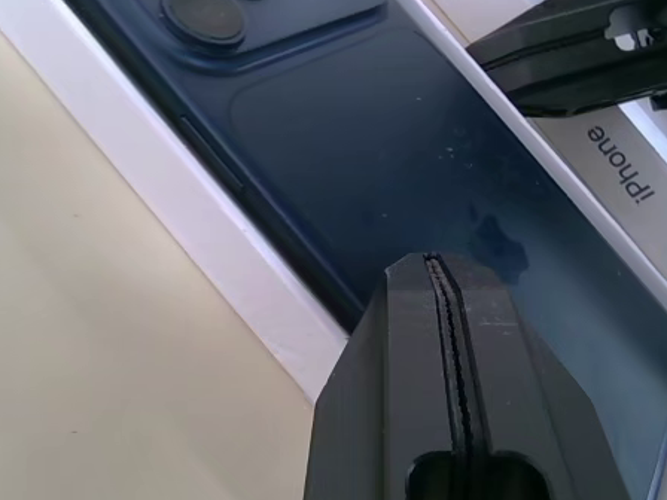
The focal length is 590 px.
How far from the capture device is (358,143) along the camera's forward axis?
0.124 meters

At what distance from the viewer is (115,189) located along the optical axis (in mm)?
117

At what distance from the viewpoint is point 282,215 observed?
0.350 feet

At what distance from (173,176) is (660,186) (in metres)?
0.159

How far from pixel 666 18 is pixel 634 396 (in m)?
0.097

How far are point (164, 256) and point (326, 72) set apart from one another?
5.4 cm

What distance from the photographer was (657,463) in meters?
0.127

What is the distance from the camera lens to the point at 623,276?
0.484 feet

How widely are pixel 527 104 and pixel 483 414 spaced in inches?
4.78

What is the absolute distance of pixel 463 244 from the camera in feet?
0.410

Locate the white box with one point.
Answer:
(124, 146)

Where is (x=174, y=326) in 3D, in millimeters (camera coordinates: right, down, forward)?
(-28, 14, 109)

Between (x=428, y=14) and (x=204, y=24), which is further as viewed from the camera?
(x=428, y=14)

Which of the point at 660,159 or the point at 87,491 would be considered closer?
the point at 87,491

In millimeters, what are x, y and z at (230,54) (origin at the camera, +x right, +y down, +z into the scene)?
(-21, -39, 118)

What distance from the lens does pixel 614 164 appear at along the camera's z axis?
192 millimetres

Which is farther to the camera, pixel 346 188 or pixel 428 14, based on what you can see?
pixel 428 14

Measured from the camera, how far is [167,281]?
0.113 metres
